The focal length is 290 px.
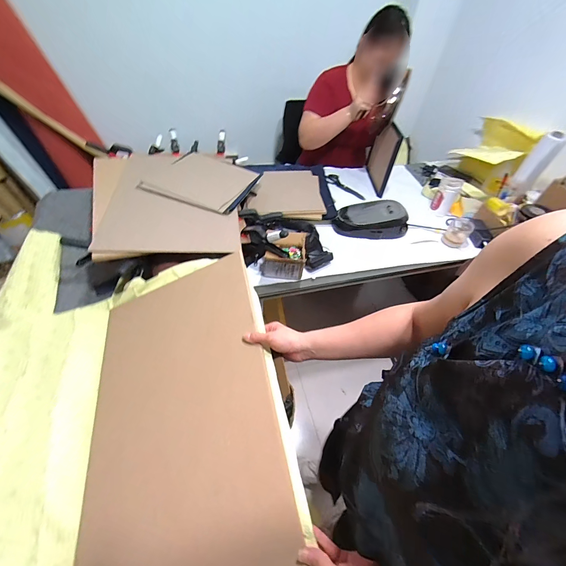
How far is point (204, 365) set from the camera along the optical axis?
2.120 feet

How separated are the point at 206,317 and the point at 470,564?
0.608 metres

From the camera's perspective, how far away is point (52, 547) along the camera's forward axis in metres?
0.515

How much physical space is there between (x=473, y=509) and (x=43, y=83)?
2.089 metres

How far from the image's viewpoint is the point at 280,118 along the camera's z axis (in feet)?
6.109

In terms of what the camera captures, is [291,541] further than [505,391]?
Yes

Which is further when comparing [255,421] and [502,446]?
[255,421]

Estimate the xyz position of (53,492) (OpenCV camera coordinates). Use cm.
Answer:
(-44.3, 40.4, 55.1)

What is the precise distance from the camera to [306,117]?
1386mm

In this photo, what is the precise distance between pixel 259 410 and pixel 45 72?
182.1 cm

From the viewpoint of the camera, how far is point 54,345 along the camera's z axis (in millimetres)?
757

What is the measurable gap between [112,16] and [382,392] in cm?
207.4

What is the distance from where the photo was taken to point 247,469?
503 millimetres

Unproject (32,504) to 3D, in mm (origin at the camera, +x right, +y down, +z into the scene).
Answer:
(-484, 428, 554)

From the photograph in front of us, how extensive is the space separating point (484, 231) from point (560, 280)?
1132mm

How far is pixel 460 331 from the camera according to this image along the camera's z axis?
0.843ft

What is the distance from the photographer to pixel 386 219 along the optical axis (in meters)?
1.153

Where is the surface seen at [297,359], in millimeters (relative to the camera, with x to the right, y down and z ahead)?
(29, 153, 568)

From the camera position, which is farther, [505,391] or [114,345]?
[114,345]

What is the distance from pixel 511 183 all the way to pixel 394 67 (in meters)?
0.691

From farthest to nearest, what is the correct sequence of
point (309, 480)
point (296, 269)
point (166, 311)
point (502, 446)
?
point (309, 480) → point (296, 269) → point (166, 311) → point (502, 446)

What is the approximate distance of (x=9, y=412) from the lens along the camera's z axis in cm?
64.6

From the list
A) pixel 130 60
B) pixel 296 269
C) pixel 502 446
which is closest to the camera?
pixel 502 446
